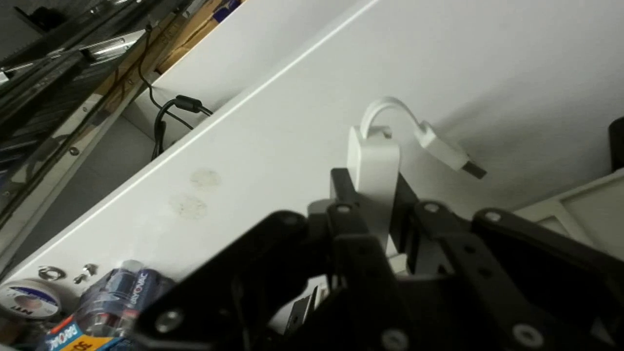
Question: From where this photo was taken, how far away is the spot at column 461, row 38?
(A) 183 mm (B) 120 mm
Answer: (A) 183 mm

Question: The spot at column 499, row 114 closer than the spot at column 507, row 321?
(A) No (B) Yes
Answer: (A) No

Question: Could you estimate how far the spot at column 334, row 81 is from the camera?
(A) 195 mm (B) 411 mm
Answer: (A) 195 mm

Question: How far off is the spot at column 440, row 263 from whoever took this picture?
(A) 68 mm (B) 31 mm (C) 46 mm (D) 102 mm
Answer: (D) 102 mm

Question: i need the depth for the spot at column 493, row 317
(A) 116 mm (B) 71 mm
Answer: (B) 71 mm

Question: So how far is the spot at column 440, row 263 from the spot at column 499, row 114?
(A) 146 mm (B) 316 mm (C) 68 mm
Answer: (A) 146 mm

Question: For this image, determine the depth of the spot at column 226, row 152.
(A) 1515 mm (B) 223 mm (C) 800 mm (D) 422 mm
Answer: (B) 223 mm

